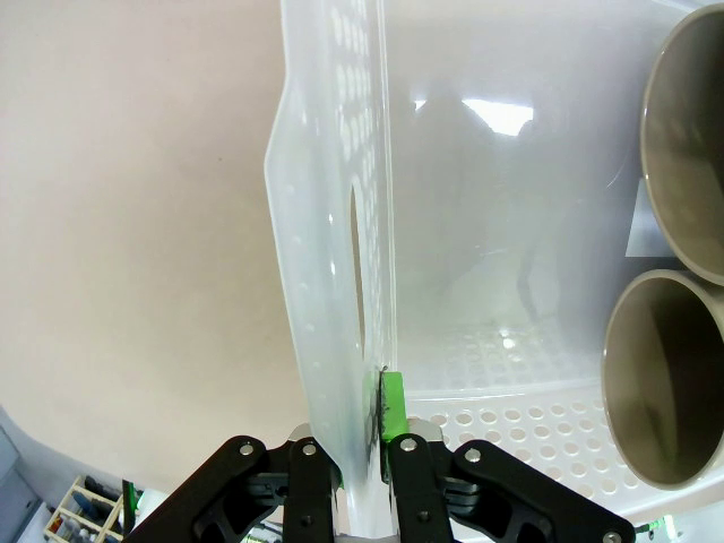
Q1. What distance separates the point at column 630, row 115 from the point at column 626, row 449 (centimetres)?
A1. Around 15.2 cm

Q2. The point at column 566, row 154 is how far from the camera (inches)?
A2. Around 6.0 in

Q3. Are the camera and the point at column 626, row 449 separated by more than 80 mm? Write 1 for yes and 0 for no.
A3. 1

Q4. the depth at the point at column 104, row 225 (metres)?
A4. Around 0.193 m

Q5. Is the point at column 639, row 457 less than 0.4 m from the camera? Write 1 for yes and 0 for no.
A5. 1

